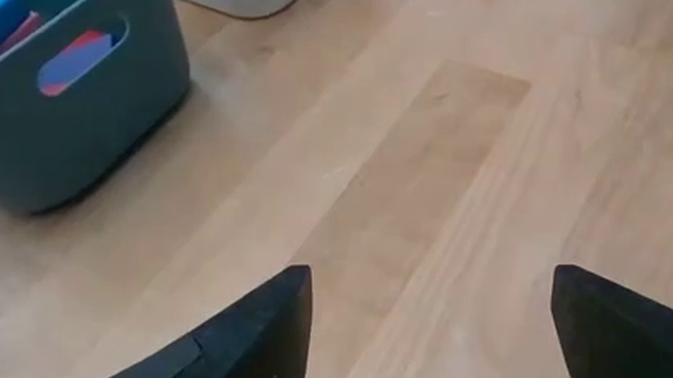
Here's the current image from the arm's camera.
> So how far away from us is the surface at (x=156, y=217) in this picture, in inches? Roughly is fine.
10
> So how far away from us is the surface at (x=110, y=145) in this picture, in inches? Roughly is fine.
10
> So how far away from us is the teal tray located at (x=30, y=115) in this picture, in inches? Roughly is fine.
9
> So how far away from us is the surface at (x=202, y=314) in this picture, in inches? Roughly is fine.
8
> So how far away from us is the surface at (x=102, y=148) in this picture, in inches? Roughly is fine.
10
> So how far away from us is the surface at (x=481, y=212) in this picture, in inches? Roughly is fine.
9
